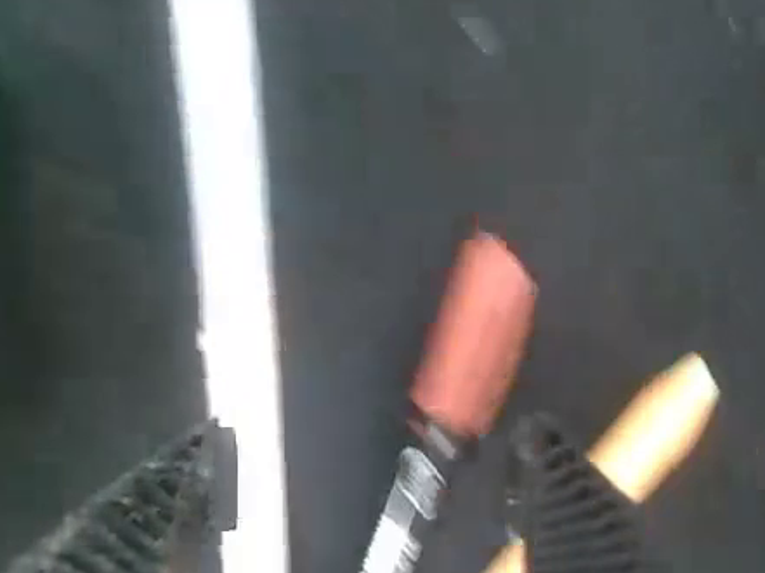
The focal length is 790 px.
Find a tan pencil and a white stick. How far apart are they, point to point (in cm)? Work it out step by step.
Tan pencil: at (642, 429), depth: about 19.3 cm
White stick: at (229, 282), depth: about 18.3 cm
Gap across the image: about 10.6 cm
Depth gap = 19.3 - 18.3 = 1.0 cm
Straight-line distance = sqrt(gap across the image^2 + depth gap^2) = sqrt(10.6^2 + 1.0^2) = 10.6 cm
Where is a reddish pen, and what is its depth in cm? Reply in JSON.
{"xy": [469, 334], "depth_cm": 18.1}
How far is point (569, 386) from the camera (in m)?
0.193
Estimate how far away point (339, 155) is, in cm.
18.1
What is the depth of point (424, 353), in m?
0.189
